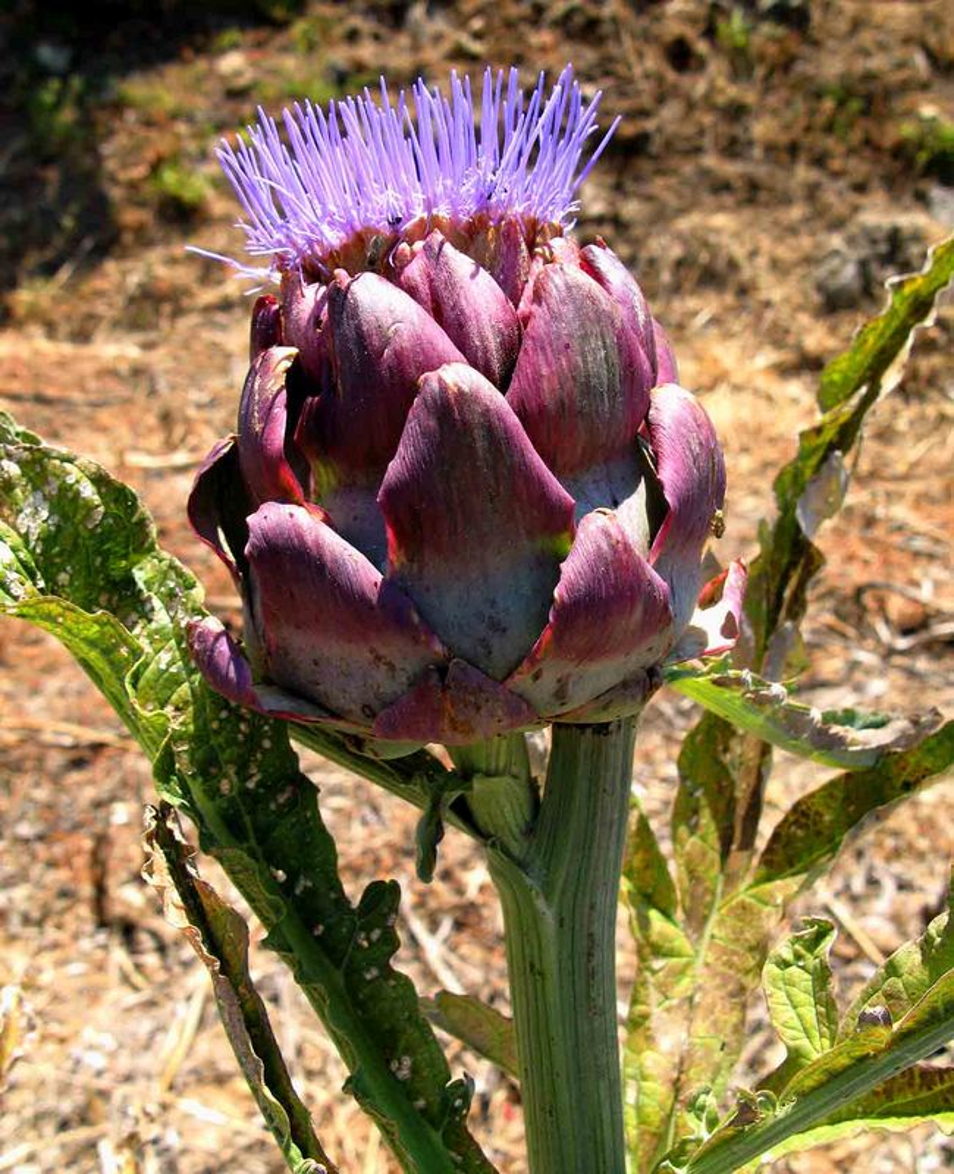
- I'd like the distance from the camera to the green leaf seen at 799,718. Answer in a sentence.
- The distance between the lens and the green leaf seen at 799,718 is 0.414 m.
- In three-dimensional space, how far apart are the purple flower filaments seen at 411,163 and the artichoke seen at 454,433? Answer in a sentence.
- Measured in 3D, the distance from the purple flower filaments seen at 411,163 to the artichoke seen at 454,433 is 0.070 m.
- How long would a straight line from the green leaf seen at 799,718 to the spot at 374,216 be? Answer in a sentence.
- Between the green leaf seen at 799,718 and the spot at 374,216, the distance is 0.136 m.
